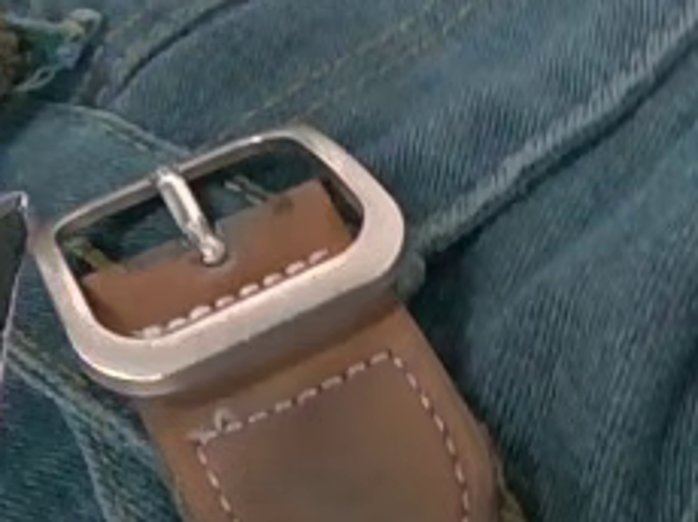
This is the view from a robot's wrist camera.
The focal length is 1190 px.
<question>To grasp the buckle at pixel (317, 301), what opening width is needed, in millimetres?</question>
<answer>~43 millimeters</answer>
